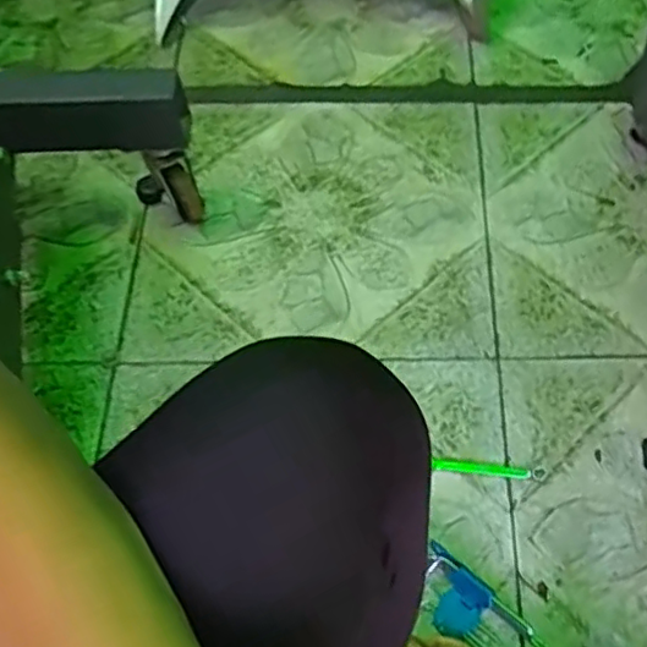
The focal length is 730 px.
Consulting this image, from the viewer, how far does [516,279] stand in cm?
102.1

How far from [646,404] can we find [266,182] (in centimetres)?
65.1

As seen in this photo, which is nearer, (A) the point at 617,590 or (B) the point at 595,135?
(A) the point at 617,590

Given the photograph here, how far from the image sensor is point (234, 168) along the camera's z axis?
1198 mm

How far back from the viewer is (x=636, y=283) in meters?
1.003

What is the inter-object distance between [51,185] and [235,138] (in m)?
0.284

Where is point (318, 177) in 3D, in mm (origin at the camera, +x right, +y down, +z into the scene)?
(-2, -216, 1159)

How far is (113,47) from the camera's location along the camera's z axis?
55.03 inches

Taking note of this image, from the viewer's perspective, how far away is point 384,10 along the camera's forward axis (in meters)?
1.394

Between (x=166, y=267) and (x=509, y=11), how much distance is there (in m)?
0.784

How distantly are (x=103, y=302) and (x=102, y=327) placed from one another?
0.040 meters

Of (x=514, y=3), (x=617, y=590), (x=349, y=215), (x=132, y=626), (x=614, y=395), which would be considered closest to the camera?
(x=132, y=626)

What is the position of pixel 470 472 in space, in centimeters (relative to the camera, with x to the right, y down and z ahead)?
(17.9, 18.2, 86.0)

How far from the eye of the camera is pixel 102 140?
104.0 centimetres

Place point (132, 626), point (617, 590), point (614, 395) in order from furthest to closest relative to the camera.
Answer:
1. point (614, 395)
2. point (617, 590)
3. point (132, 626)

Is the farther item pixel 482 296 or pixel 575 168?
pixel 575 168

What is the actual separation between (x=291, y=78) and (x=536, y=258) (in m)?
0.539

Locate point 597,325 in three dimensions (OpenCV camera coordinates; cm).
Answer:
(37.6, 0.3, 96.9)

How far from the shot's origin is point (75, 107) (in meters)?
1.008

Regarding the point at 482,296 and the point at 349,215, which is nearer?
the point at 482,296

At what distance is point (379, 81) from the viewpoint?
4.203 feet

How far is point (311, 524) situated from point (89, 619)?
0.104m

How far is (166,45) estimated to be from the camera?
4.492ft
